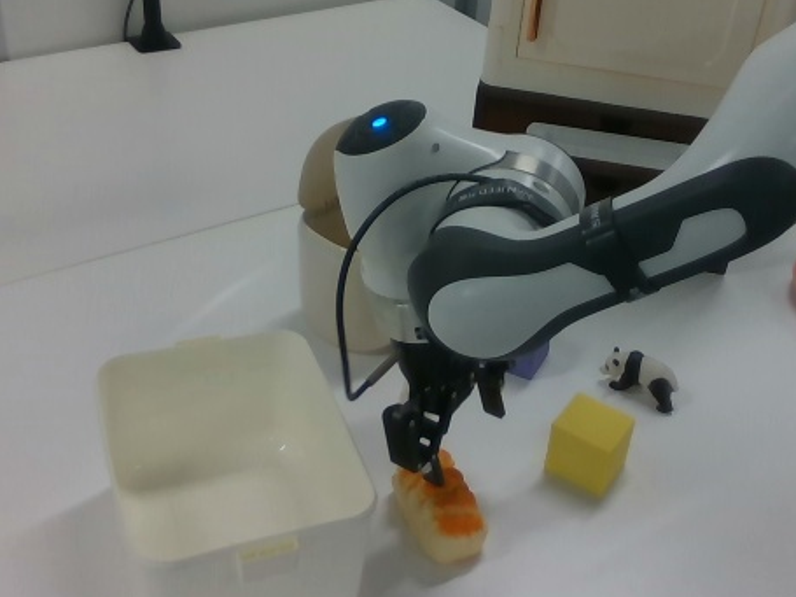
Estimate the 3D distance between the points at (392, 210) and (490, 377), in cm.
24.4
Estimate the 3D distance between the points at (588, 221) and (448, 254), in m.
0.091
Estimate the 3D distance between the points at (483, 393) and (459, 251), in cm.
33.6
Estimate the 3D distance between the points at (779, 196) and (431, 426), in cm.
40.1
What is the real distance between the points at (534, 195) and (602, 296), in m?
0.094
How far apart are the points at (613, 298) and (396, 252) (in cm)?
18.3
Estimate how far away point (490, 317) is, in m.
0.669
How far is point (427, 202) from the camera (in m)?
0.756
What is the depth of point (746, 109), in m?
0.617
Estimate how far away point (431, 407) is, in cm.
88.3
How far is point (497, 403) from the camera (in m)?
0.974
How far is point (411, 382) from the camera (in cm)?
87.6
